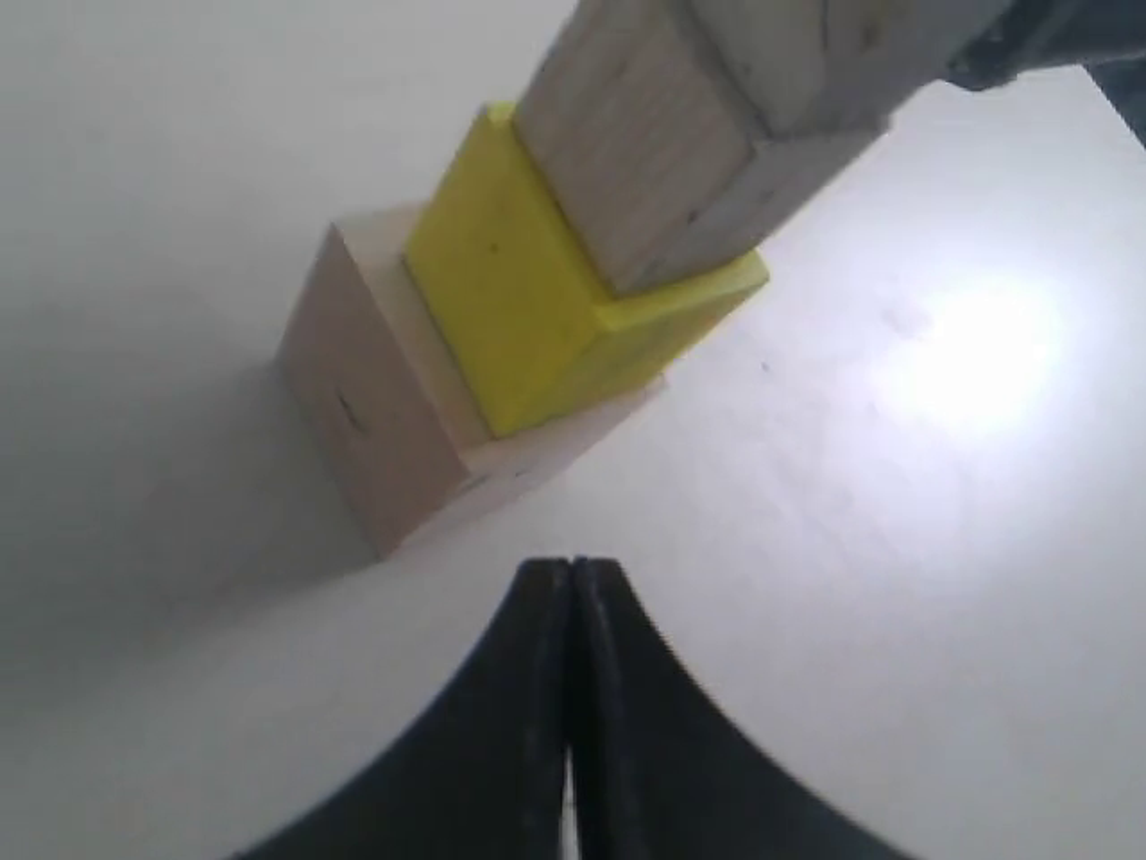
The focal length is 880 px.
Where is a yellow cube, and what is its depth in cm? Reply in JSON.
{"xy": [547, 344], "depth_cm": 20.6}
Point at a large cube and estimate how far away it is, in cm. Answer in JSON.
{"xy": [419, 464], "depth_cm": 24.2}
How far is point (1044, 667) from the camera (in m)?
0.42
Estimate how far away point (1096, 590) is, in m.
0.47
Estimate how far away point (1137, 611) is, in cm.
47.3
